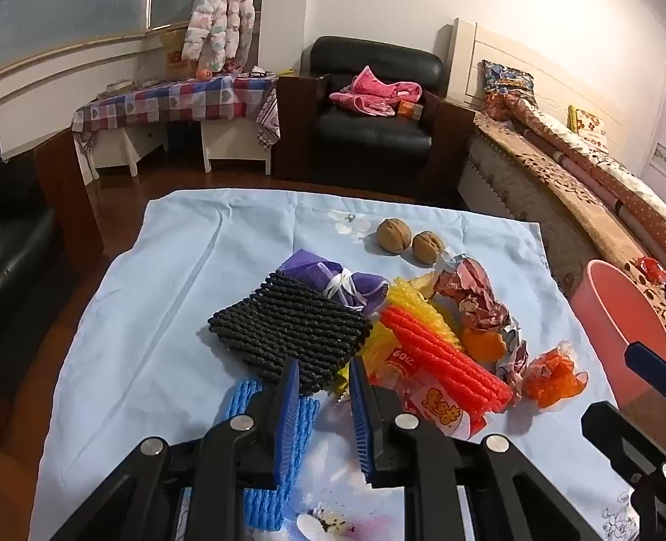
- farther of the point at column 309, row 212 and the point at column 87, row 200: the point at column 87, row 200
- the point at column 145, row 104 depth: 117 cm
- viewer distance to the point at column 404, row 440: 7 cm
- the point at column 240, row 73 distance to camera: 128 cm
